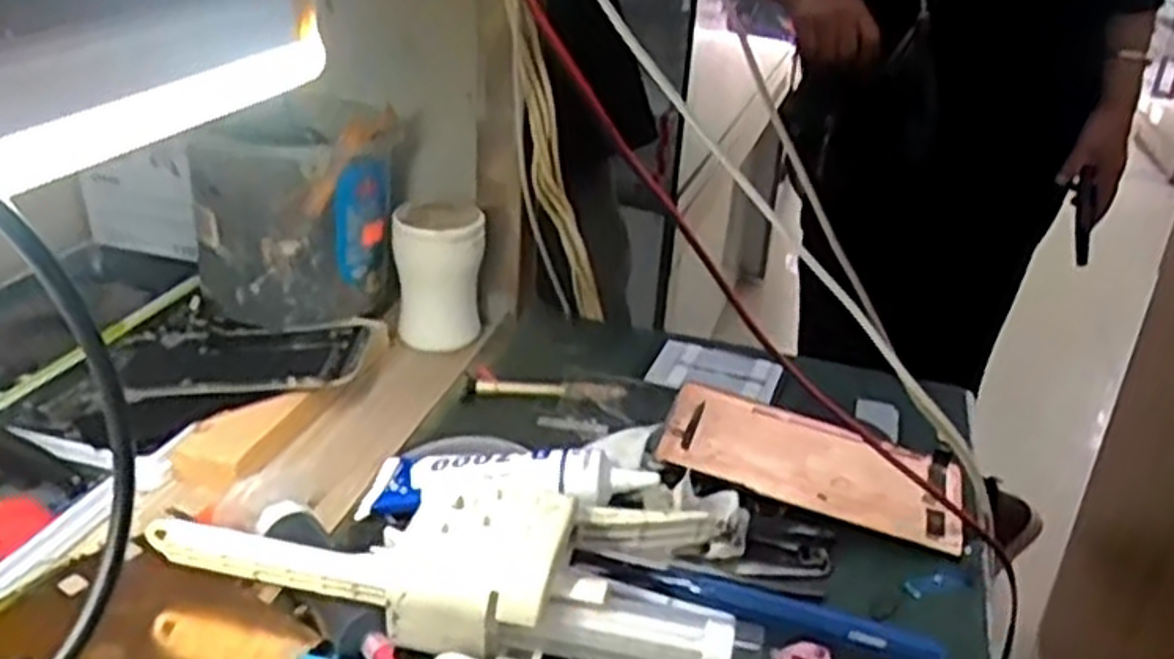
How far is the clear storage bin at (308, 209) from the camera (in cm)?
61.6
